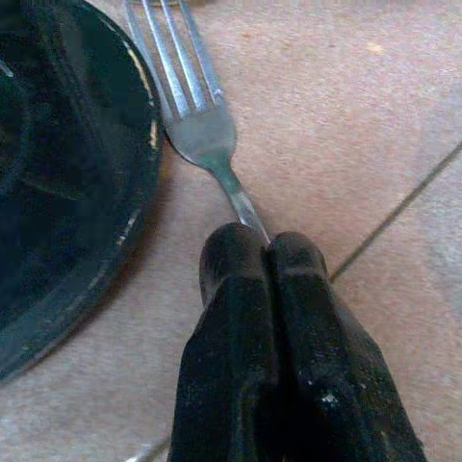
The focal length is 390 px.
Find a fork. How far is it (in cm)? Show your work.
Location: (192, 106)
Edge pixels: (167, 131), (229, 108)
Size in the image = sqrt((229 - 167)^2 + (131 - 108)^2) = 66 px
Physical size: about 2.4 cm
Depth = focal length * physical size / size in the image = 390 * 2.4 / 66 = 14.2 cm
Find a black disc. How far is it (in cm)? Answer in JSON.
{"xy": [14, 202], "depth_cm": 10.5}
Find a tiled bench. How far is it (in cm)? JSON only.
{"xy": [390, 126], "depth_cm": 13.6}
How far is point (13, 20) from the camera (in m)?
0.130
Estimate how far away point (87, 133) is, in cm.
11.4
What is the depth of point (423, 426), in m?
0.098
